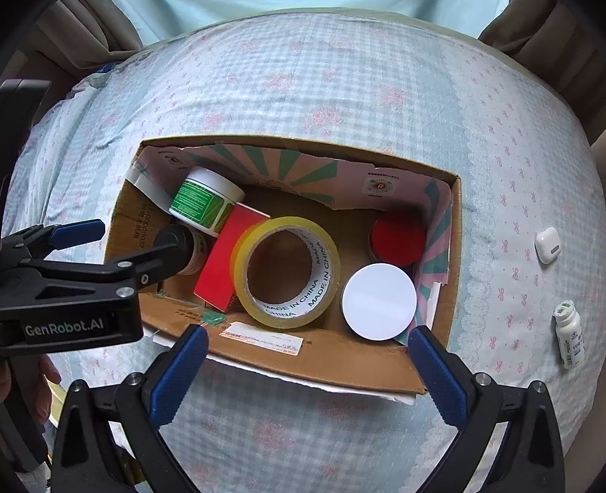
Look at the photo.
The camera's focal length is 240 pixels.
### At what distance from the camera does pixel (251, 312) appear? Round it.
I'd estimate 18cm.

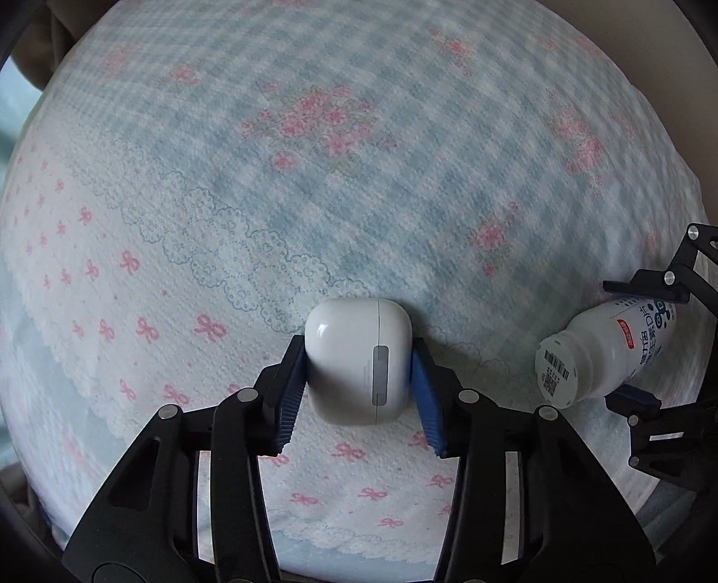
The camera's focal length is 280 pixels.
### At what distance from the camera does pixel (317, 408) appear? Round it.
I'd estimate 10cm.

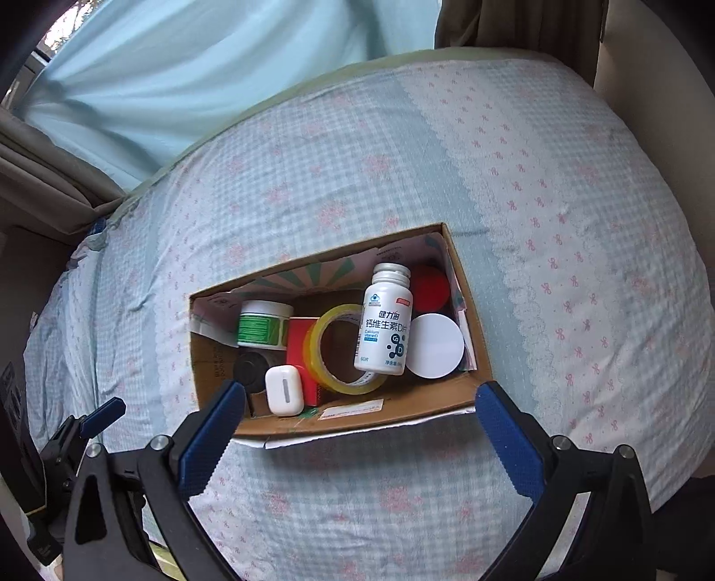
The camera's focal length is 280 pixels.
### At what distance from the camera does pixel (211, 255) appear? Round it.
I'd estimate 42cm.

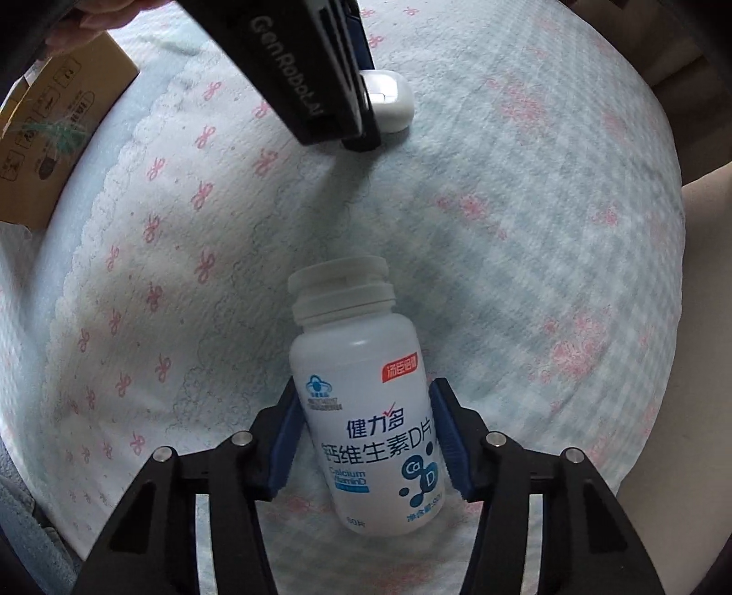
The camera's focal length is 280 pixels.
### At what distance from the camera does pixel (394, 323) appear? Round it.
I'd estimate 9cm.

